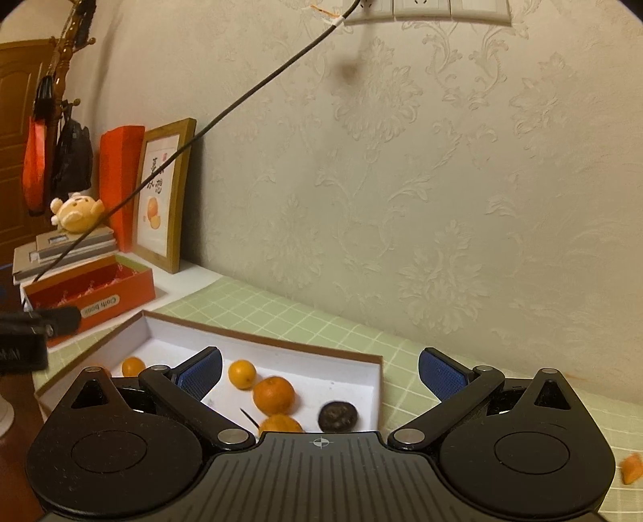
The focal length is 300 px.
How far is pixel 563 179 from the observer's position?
0.906 ft

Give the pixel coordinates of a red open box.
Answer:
(88, 289)

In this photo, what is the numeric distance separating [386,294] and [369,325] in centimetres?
6.6

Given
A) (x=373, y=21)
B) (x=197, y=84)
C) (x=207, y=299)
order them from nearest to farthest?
(x=373, y=21) → (x=207, y=299) → (x=197, y=84)

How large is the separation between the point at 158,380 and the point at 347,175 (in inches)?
16.46

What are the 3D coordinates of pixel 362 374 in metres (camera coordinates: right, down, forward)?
(0.046, 0.111, 0.329)

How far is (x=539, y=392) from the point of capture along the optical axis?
0.214 feet

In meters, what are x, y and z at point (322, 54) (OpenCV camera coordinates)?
(0.000, -0.367, 0.394)

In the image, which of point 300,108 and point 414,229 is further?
point 300,108

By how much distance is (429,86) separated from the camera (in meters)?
0.335

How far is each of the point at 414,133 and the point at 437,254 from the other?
173 millimetres

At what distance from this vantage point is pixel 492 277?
14.46 inches

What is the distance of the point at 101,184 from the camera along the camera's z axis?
0.743 meters

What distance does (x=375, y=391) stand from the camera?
0.297m

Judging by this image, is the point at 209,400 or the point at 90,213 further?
the point at 90,213

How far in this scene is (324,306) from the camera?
53.2 cm

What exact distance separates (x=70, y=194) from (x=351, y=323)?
1.217 meters

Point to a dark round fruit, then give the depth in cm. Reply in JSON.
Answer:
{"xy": [337, 416], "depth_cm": 26.0}

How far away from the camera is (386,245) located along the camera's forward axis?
0.441 meters

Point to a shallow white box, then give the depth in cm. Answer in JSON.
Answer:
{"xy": [168, 333], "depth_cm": 37.1}
